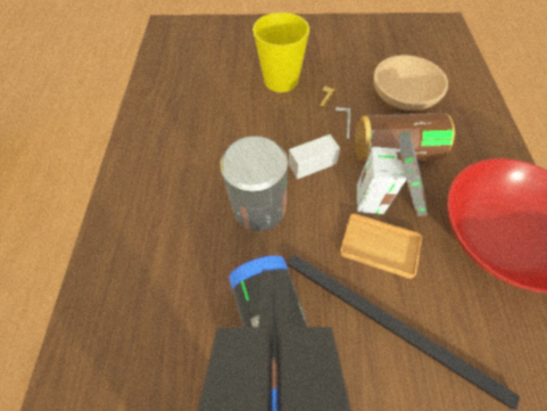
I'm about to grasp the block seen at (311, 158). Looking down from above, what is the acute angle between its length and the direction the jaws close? About 24°
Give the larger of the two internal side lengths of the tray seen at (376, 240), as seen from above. About 0.092 meters
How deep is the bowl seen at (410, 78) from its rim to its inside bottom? About 0.028 meters
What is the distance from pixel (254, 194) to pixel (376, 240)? About 0.185 meters
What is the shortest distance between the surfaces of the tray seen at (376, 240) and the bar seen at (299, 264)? About 0.036 meters
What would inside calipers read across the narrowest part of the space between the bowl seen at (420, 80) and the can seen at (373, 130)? About 0.034 meters
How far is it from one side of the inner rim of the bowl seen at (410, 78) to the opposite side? About 0.112 meters
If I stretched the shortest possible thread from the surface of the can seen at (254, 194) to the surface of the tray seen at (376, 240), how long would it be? About 0.086 meters
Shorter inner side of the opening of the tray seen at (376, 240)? About 0.058 meters
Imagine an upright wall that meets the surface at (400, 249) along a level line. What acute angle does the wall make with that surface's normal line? About 0°
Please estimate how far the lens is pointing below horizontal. About 60°
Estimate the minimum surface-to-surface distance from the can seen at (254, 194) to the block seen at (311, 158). About 0.037 meters
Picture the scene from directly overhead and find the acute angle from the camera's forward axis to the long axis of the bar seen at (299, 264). About 53°
